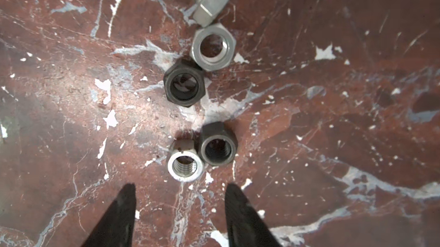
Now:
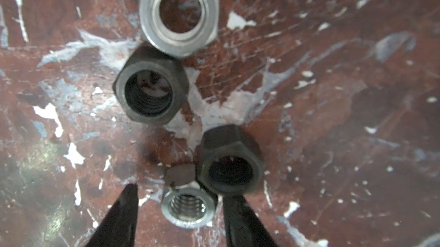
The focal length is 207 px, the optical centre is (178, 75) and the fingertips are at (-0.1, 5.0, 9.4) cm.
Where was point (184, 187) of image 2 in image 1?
[186, 151]
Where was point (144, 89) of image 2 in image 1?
[175, 84]
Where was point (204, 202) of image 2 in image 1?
[197, 163]
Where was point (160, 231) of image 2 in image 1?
[154, 188]
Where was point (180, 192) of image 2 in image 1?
[183, 153]
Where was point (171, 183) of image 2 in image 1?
[178, 148]
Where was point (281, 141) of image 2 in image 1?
[249, 135]
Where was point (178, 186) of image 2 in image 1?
[182, 150]
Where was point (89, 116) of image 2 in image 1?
[132, 94]
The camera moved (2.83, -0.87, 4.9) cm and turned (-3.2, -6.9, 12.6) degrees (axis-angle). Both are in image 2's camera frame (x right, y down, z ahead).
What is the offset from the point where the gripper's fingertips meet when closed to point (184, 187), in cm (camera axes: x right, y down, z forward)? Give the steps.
Match in image 1: (186, 151)
Lens distortion: small
Corrected for the turn = (186, 151) rotated by (3.2, 6.9, -12.6) degrees = (226, 133)
Shift in y = 133 - 187 = -54 px
Pixels from centre = 133 - 75 = 58 px
Depth = (focal length × move down - pixels from centre × move ahead) / shift = (207 × (-0.87) - 58 × 4.9) / (-54) = (-180.09 - 284.2) / (-54) = -464.29 / (-54) = 8.6 cm
Right of the camera ≈ 0.3 cm
Down from the camera ≈ 4.3 cm
Offset = (right, down, depth) - fingertips = (0.3, 4.3, 8.6) - (-0.1, 5.0, 9.4) = (0.4, -0.7, -0.8) cm
Between the fingers? maybe
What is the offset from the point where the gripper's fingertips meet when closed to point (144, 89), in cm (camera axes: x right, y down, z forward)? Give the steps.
Match in image 1: (175, 84)
Lens distortion: small
Corrected for the turn = (175, 84) rotated by (3.2, 6.9, -12.6) degrees = (201, 70)
Shift in x = 201 - 144 = 57 px
Pixels from centre = 201 - 178 = 23 px
Depth = (focal length × move right - pixels from centre × move ahead) / shift = (207 × 2.83 - 23 × 4.9) / 57 = (585.81 - 112.7) / 57 = 473.11 / 57 = 8.3 cm
Right of the camera = (x - centre x) × depth / focal length = (144 - 178) × 8.3 / 207 = -1.4 cm
Down from the camera = (y - centre y) × depth / focal length = (89 - 75) × 8.3 / 207 = 0.6 cm
Offset = (right, down, depth) - fingertips = (-1.4, 0.6, 8.3) - (-0.1, 5.0, 9.4) = (-1.3, -4.4, -1.1) cm
Between the fingers? no
